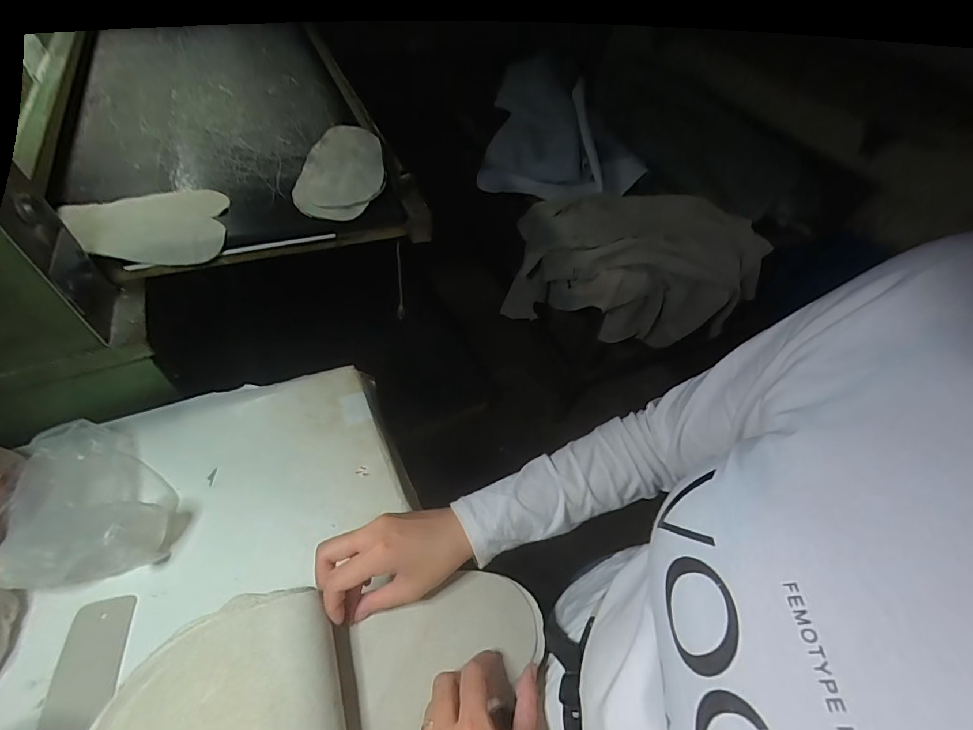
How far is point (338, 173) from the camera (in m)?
0.72
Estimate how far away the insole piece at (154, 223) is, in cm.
59.5
